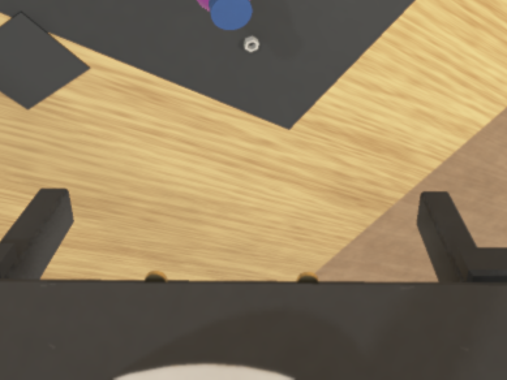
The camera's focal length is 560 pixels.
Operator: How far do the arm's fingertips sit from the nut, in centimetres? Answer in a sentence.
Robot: I'd put it at 39.5 centimeters.
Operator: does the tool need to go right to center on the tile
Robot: no
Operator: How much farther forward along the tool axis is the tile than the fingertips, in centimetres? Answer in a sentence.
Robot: I'd say 34.8 centimeters.
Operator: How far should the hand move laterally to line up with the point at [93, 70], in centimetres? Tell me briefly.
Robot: Probably 17.1 centimeters to the left.
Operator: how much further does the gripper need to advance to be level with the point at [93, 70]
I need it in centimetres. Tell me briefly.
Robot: 37.2 centimeters forward.
